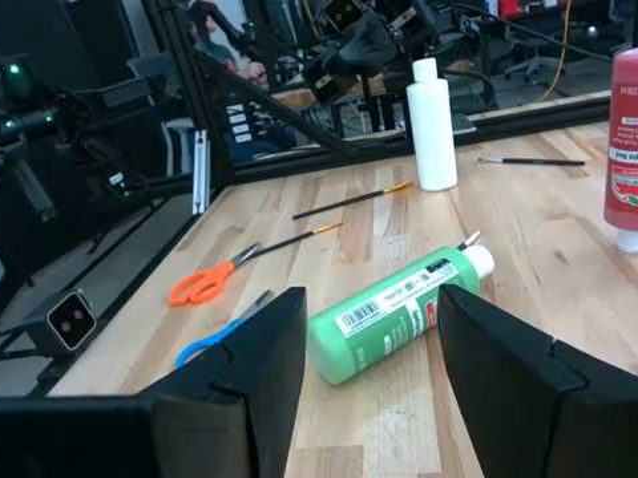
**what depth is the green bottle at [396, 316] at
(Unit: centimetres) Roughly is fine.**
30

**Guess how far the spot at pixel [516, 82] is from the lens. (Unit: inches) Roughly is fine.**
171

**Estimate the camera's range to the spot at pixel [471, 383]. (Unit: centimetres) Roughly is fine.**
8

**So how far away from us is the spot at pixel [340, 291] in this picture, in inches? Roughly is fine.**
16

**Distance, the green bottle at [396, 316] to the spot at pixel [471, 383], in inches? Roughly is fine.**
9

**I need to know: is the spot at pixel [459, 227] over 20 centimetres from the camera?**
yes

